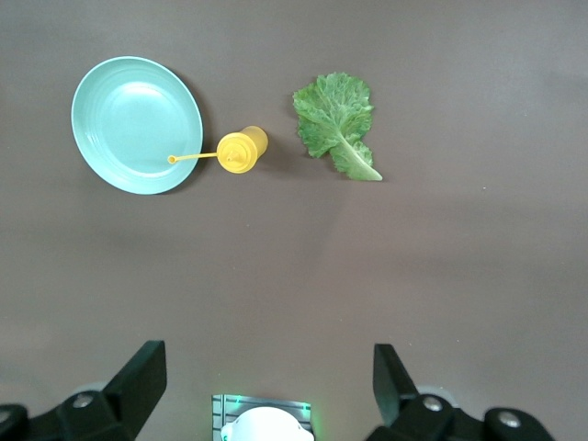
Lateral offset, tool tip to the lettuce leaf?
A. 7 cm to the left
B. 7 cm to the right
=> B
What's the approach distance from the fingertips to the lettuce leaf?
A. 107 cm
B. 63 cm
C. 37 cm
D. 22 cm
=> C
Does the yellow squeeze bottle appear on the right-hand side relative to the gripper?
A. Yes
B. No
=> B
Is the yellow squeeze bottle still farther away than 40 cm along the line the tool tip is pointing?
A. Yes
B. No
=> B
Looking at the wrist feed, should the fingers be moved up or down to point at the lettuce leaf?
A. up
B. down
=> A
